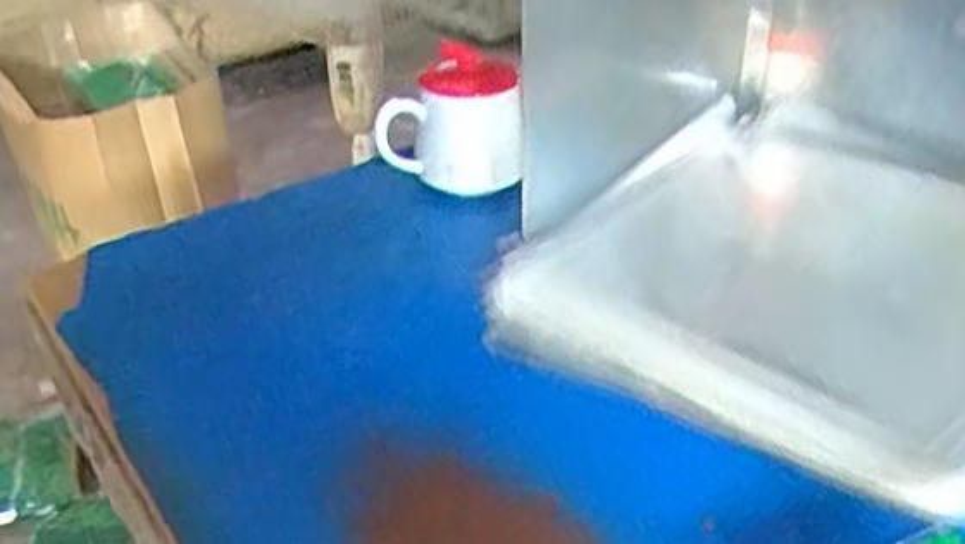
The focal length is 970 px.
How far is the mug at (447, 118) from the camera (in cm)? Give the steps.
Edge pixels: (449, 39), (449, 194)
True span ≈ 11.8 cm
Apparent span = 194 − 39 = 155 px
Depth = focal length × true span ÷ apparent span = 970 × 11.8 ÷ 155 = 73.8 cm
